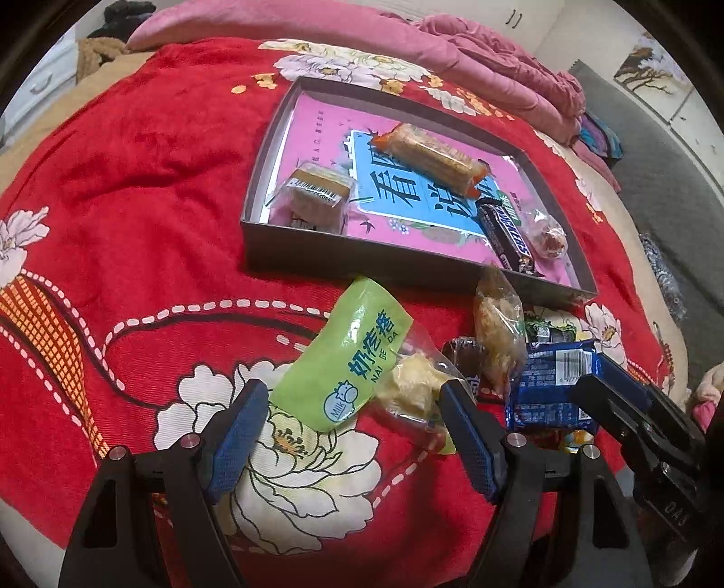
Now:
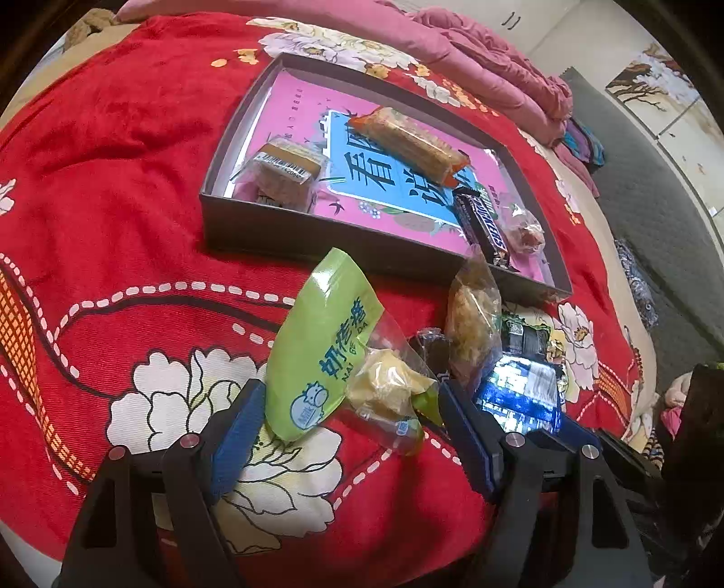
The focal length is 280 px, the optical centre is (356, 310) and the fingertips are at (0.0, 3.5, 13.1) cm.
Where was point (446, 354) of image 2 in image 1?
[477, 360]
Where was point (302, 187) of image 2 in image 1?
[335, 210]
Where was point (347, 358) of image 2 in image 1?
[375, 361]
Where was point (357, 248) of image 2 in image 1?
[387, 265]
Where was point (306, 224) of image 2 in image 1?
[340, 244]
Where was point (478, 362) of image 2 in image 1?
[507, 367]
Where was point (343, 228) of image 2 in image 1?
[374, 246]
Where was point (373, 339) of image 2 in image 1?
[404, 347]
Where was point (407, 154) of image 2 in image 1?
[430, 168]
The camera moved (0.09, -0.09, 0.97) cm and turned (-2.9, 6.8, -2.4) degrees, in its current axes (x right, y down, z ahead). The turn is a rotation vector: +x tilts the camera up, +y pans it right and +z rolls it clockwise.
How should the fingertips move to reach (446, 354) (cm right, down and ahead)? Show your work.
In image 1: (477, 360)
Lens distortion: small
Corrected for the turn = (477, 360) rotated by (2.9, -6.8, 2.4) degrees = (437, 348)
Parallax in x = 437 - 446 = -9 px, too small to triangulate
Depth: about 13.5 cm
Right of the camera: about 4.5 cm
Down from the camera: about 2.2 cm
From the fingertips = (right, down, depth) - fingertips = (4.5, 2.2, 13.5) - (0.0, 3.5, 13.1) = (4.5, -1.3, 0.4) cm
Between the fingers? maybe
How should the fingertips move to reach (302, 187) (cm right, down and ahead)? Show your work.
In image 1: (335, 210)
Lens distortion: small
Corrected for the turn = (335, 210) rotated by (2.9, -6.8, 2.4) degrees = (305, 190)
Parallax in x = 305 - 302 = 3 px, too small to triangulate
Depth: about 12.9 cm
Right of the camera: about -2.7 cm
Down from the camera: about -6.1 cm
From the fingertips = (right, down, depth) - fingertips = (-2.7, -6.1, 12.9) - (0.0, 3.5, 13.1) = (-2.7, -9.6, -0.2) cm
Between the fingers? no
